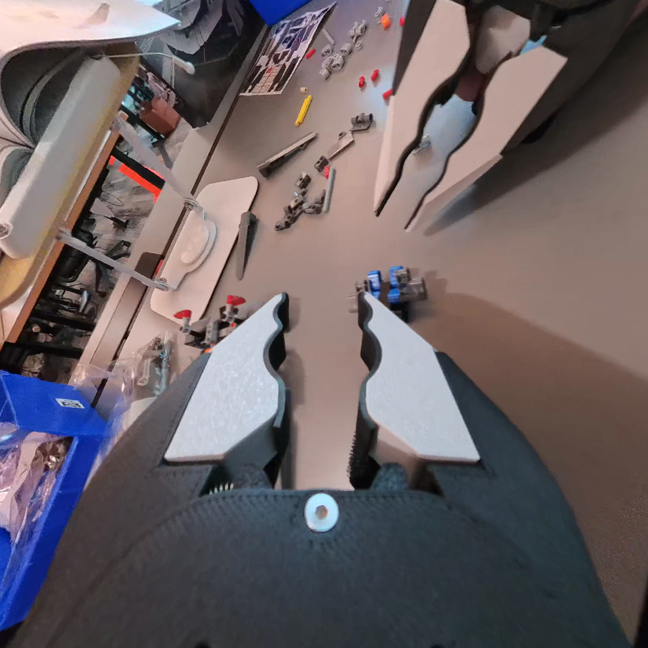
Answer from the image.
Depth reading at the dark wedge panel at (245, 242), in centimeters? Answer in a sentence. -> The image puts the dark wedge panel at (245, 242) at a depth of 33 cm.
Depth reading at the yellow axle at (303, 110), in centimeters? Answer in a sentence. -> Looking through the camera, the yellow axle at (303, 110) is about 36 cm away.
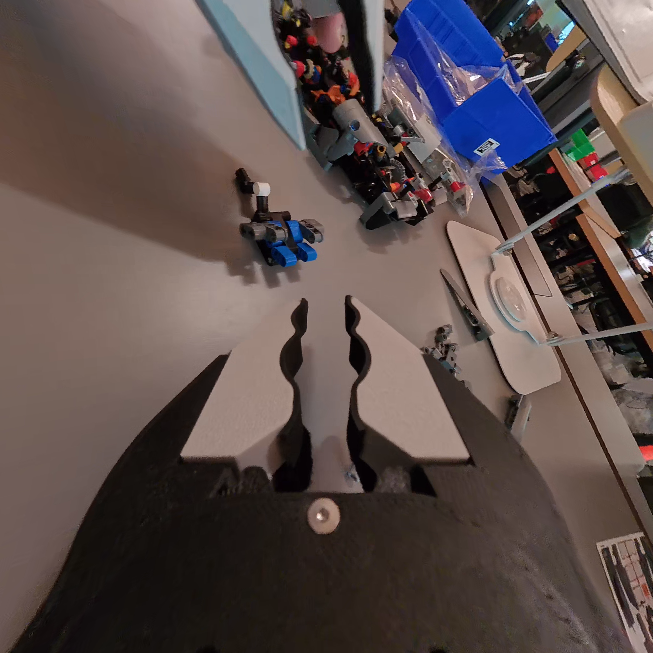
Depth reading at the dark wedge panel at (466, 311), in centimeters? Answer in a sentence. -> The image puts the dark wedge panel at (466, 311) at a depth of 29 cm.
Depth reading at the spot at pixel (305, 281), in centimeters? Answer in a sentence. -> Looking through the camera, the spot at pixel (305, 281) is about 19 cm away.
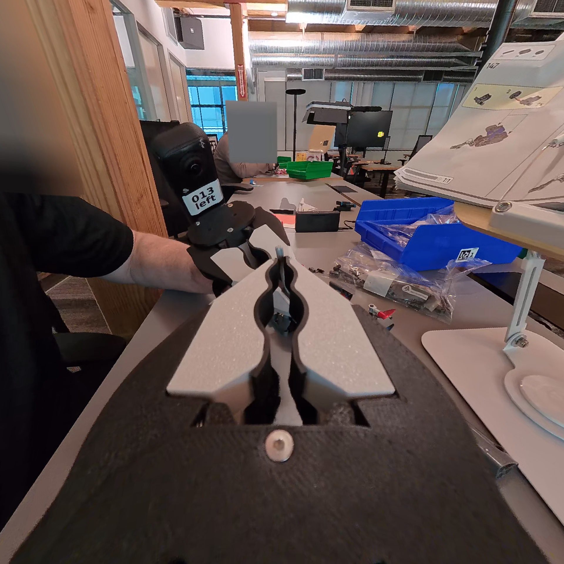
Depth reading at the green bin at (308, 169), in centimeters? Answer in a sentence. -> The image puts the green bin at (308, 169) at a depth of 164 cm.
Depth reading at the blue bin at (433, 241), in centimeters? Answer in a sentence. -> Looking through the camera, the blue bin at (433, 241) is about 44 cm away.
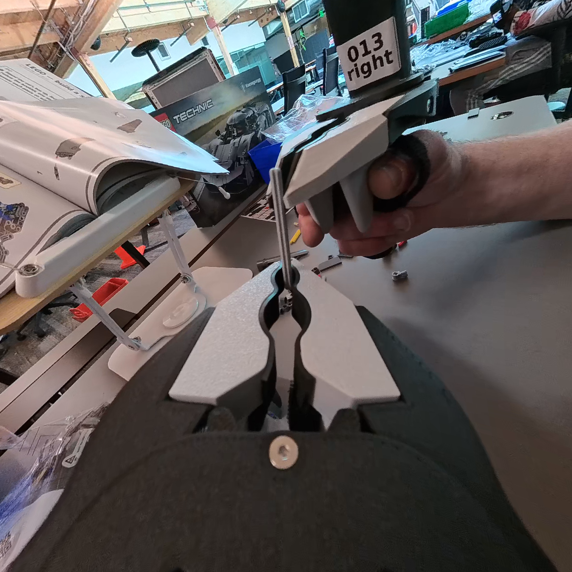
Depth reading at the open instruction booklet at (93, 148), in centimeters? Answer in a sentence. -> The image puts the open instruction booklet at (93, 148) at a depth of 24 cm.
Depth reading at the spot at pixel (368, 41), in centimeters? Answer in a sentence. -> Looking through the camera, the spot at pixel (368, 41) is about 16 cm away.
